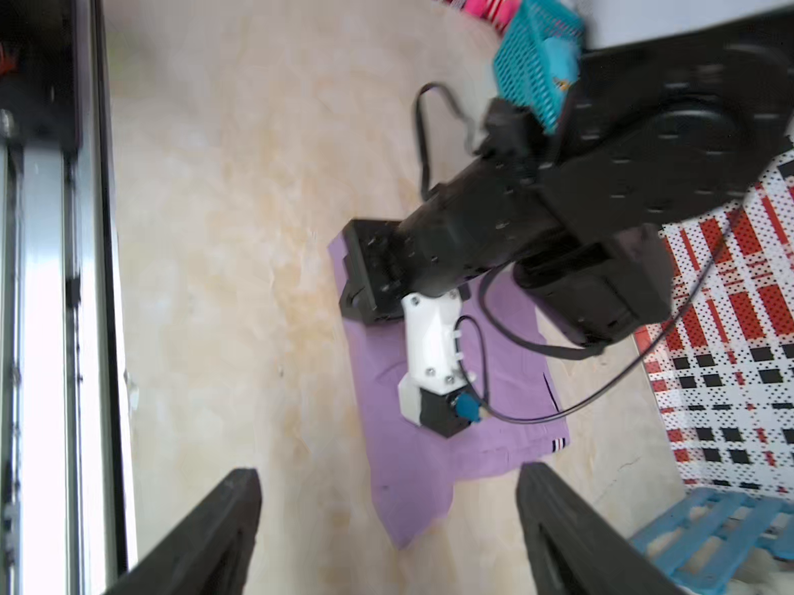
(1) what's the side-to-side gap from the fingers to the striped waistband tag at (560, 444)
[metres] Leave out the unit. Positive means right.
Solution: +0.231
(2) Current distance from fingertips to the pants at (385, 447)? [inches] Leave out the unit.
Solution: 9.9
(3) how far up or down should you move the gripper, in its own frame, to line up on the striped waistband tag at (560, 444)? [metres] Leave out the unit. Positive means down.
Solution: +0.270
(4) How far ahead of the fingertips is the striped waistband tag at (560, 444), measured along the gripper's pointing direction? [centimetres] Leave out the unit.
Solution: 26.2
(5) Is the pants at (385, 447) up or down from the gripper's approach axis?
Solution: down
